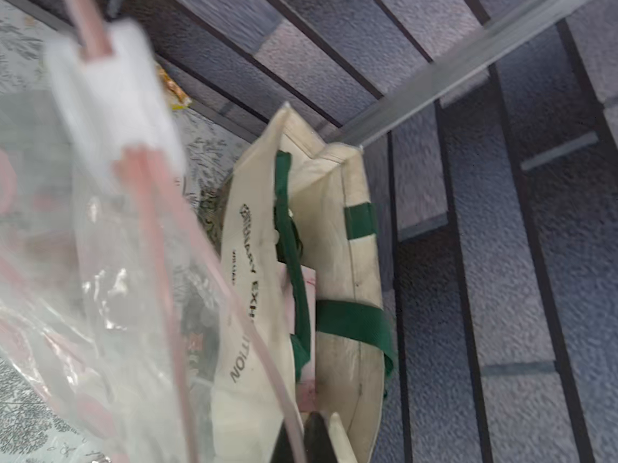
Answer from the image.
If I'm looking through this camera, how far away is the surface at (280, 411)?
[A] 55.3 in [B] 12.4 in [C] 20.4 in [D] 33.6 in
B
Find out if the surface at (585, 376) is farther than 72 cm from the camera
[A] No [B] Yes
A
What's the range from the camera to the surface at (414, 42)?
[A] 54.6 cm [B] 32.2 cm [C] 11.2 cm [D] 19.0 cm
A
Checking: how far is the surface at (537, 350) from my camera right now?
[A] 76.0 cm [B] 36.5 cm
B
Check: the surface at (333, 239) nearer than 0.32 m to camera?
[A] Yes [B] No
B
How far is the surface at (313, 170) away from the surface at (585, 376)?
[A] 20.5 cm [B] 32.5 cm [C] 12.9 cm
B
